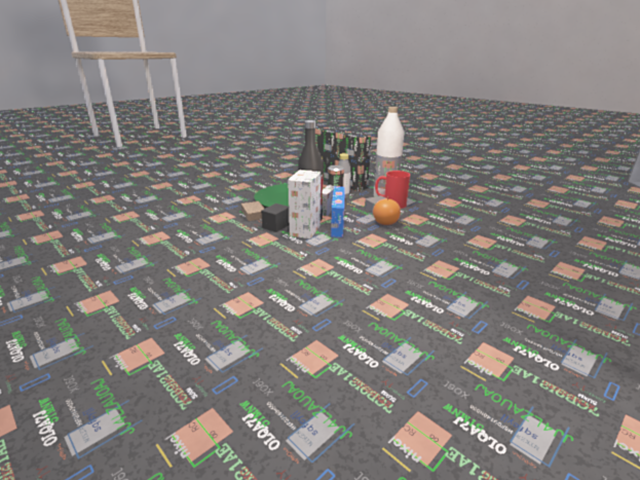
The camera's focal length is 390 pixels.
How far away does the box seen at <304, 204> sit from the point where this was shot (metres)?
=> That's 1.06 meters.
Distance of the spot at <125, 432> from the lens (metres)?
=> Its depth is about 0.54 meters.
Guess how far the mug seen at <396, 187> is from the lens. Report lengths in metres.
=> 1.28 meters.
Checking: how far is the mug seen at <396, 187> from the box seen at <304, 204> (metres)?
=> Around 0.38 meters, point to point.
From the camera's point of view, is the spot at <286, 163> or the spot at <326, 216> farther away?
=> The farther one is the spot at <286, 163>.
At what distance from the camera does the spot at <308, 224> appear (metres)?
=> 1.09 meters from the camera.
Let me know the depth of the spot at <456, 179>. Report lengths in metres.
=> It's 1.62 meters away.
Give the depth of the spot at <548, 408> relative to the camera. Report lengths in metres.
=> Around 0.59 meters.
